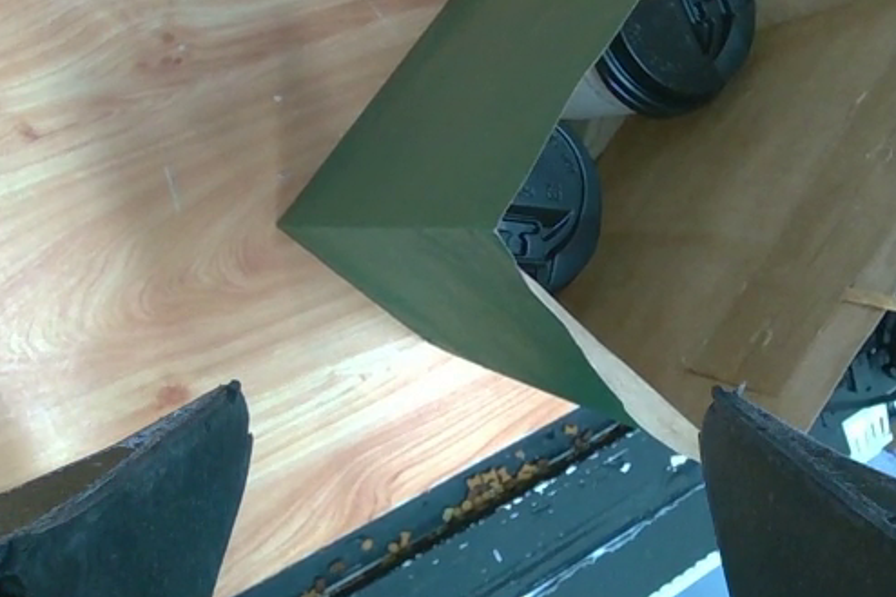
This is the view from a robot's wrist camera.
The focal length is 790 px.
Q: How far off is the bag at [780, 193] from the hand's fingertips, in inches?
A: 7.2 in.
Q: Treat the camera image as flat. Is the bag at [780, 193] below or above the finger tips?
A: Above.
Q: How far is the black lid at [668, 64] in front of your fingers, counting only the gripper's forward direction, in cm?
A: 20.9 cm.
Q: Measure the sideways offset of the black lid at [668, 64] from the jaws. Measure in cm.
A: Right by 7.9 cm.
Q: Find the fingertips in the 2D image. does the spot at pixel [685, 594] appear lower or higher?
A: Lower.
